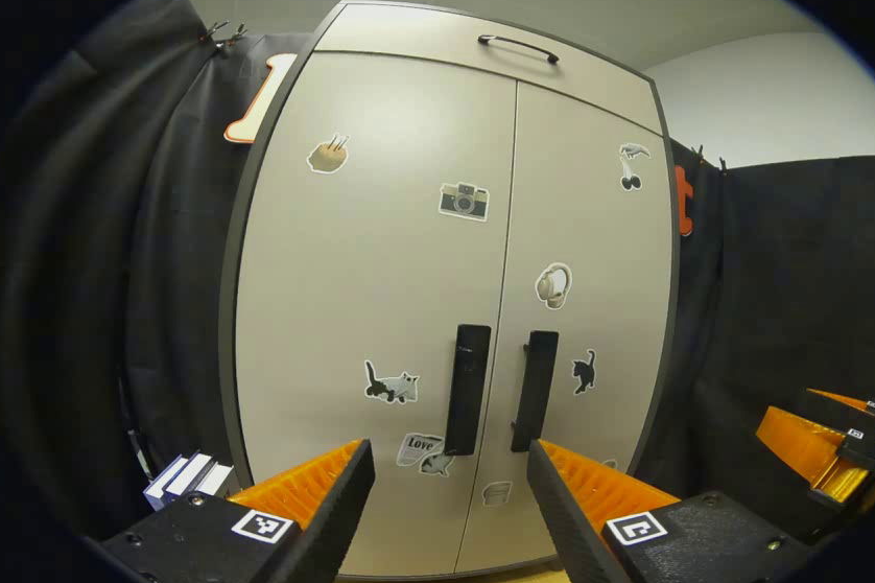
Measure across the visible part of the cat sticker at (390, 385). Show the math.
Real size ≈ 4.5 cm
Opposite edges: (367, 378), (416, 393)
Size in pixels = √((416 - 367)² + (393 - 378)²) = 51 px
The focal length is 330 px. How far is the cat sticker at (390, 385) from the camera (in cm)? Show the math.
Distance from the camera = focal length × real size / size in pixels = 330 × 4.5 / 51 = 29.1 cm
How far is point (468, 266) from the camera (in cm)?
28.9
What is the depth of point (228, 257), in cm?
25.0
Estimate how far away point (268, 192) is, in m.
0.25
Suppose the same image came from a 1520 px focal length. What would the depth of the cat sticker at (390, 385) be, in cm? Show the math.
Distance from the camera = focal length × real size / size in pixels = 1520 × 4.5 / 51 = 134.1 cm
